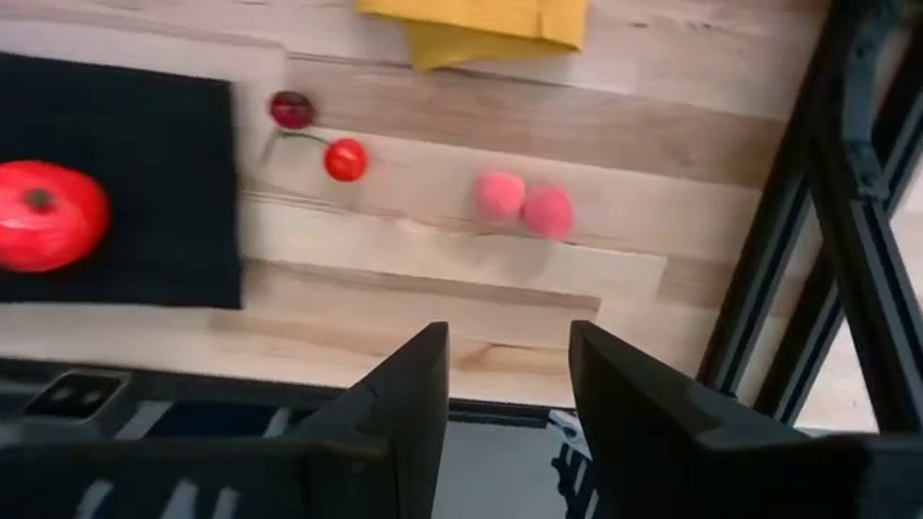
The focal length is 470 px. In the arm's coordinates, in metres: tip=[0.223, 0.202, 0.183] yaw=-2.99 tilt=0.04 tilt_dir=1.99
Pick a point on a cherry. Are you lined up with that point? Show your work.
Cherry: pixel (293, 113)
Spot straight below the gripper: (485, 168)
Gap right in the picture ≈ -0.107 m
Gap up in the picture ≈ 0.035 m
Picture right, in the arm's axes = (cos(yaw), sin(yaw)) = (cos(-2.99), sin(-2.99)) = (-0.989, -0.151)
Picture up, in the arm's axes = (-sin(yaw), cos(yaw)) = (0.151, -0.989)
Move = gap right * picture right + gap up * picture up = -0.107 * (-0.989, -0.151) + 0.035 * (0.151, -0.989) = (0.111, -0.018) m
Target = tip + move = (0.223, 0.202) + (0.111, -0.018) = (0.334, 0.184) m
Distance to move = sqrt(0.111^2 + (-0.018)^2) = 0.112 m
Lined up (within 0.02 m)? 0.112 >= 0.02, so no
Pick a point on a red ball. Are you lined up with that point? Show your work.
Red ball: pixel (343, 157)
Spot straight below the gripper: (485, 168)
Gap right in the picture ≈ -0.083 m
Gap up in the picture ≈ 0.010 m
Picture right, in the arm's axes = (cos(yaw), sin(yaw)) = (cos(-2.99), sin(-2.99)) = (-0.989, -0.151)
Picture up, in the arm's axes = (-sin(yaw), cos(yaw)) = (0.151, -0.989)
Move = gap right * picture right + gap up * picture up = -0.083 * (-0.989, -0.151) + 0.010 * (0.151, -0.989) = (0.084, 0.003) m
Target = tip + move = (0.223, 0.202) + (0.084, 0.003) = (0.307, 0.205) m
Distance to move = sqrt(0.084^2 + 0.003^2) = 0.084 m
Lined up (within 0.02 m)? 0.084 >= 0.02, so no
